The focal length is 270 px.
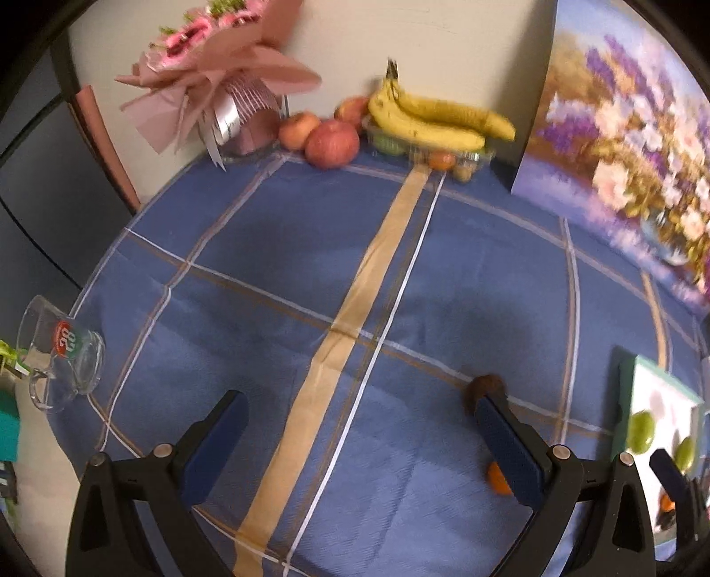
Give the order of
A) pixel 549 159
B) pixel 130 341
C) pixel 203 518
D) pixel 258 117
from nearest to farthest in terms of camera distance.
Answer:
pixel 203 518 < pixel 130 341 < pixel 549 159 < pixel 258 117

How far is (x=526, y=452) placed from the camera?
6.5 centimetres

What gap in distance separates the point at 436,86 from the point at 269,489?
0.55 meters

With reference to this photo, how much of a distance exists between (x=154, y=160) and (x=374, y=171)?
811 mm

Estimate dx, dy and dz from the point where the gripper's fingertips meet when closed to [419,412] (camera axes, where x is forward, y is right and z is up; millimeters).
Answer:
(73, 48, -45)

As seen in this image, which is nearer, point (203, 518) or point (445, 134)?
point (203, 518)

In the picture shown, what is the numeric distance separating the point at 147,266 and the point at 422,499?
15.86 inches

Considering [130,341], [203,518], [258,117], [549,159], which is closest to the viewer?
[203,518]

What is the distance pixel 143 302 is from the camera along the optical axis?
252 millimetres

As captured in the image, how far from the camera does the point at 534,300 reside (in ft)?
0.81

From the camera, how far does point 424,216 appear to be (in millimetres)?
296

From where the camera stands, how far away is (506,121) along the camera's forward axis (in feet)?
0.87

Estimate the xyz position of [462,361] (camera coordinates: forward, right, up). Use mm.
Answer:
(222, 90, -43)

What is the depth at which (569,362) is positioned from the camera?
21.6 cm

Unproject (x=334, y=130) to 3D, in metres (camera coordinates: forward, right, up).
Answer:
(0.308, -0.033, 0.246)

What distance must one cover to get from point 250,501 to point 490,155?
1.530 ft

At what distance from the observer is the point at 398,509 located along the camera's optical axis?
16.9 centimetres

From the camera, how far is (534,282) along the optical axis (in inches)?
10.12

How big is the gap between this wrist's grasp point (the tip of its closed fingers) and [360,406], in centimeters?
8.6

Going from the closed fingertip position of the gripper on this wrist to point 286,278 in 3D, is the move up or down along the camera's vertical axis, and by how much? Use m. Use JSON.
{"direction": "up", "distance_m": 0.068}

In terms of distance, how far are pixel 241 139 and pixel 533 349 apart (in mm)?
470

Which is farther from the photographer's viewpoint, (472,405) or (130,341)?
(130,341)

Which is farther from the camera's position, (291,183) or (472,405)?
(291,183)

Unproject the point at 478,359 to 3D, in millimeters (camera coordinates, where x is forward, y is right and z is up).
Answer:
(222, 106, -42)

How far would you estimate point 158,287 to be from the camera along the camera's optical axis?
26.0 centimetres

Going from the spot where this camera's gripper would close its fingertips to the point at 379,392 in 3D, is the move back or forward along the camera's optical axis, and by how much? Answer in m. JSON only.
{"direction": "forward", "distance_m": 0.081}

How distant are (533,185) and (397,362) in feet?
1.07
